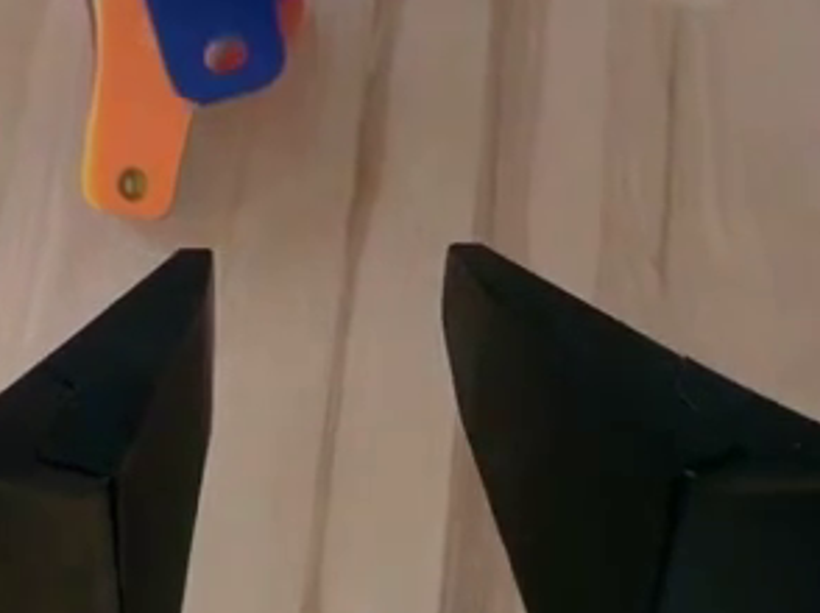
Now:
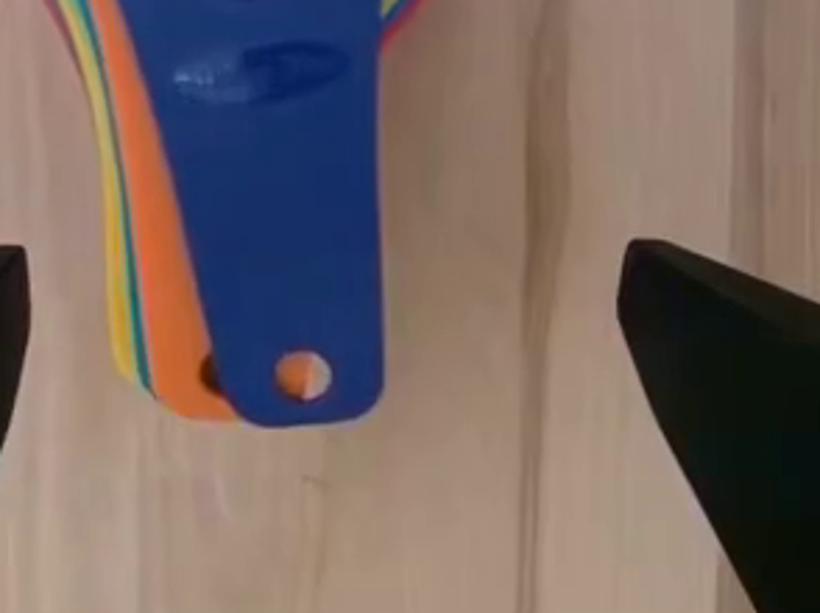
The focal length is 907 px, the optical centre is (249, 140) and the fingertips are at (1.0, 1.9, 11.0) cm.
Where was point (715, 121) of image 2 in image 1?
[470, 147]
